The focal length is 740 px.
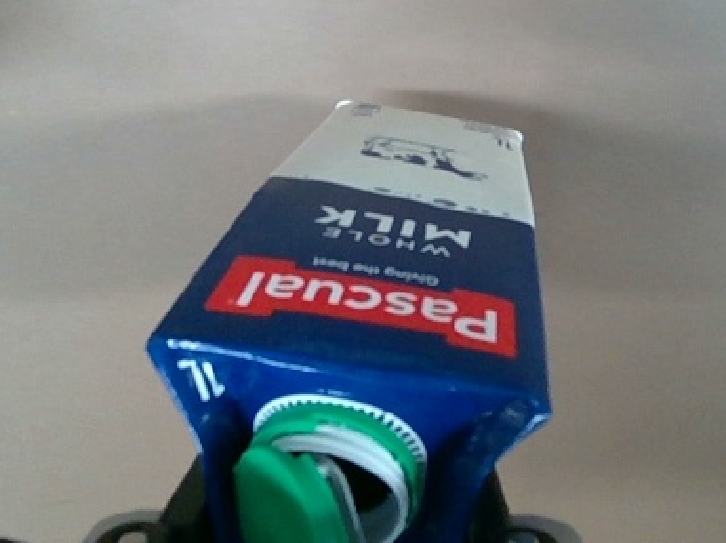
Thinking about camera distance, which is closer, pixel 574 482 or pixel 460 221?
pixel 460 221

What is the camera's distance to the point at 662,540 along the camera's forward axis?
446mm

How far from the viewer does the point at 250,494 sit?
12.6cm

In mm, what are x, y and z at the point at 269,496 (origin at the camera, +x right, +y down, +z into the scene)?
(-15, 36, 122)

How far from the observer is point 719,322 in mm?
391

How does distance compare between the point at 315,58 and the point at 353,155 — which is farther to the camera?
the point at 315,58

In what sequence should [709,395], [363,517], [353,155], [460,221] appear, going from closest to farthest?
[363,517] → [460,221] → [353,155] → [709,395]

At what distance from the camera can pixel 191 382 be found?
127 mm

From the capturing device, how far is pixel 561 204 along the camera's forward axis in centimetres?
37.2

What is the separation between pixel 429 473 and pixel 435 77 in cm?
25.9

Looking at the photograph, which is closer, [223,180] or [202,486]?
[202,486]

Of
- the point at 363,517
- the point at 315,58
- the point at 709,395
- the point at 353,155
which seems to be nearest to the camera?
the point at 363,517

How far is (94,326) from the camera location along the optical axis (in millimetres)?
413

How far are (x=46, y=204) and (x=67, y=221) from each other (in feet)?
0.044

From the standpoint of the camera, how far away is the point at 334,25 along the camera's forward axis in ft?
1.134

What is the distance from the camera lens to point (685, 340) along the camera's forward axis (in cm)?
39.6

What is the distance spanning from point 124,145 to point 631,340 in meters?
0.285

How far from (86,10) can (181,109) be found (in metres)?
0.063

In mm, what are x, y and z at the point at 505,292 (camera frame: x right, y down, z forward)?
(30, 4, 152)

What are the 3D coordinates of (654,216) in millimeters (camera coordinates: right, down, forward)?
(150, -28, 371)

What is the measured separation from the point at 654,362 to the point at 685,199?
0.094 meters

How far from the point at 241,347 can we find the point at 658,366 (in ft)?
1.103

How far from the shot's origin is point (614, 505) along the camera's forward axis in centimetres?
43.8
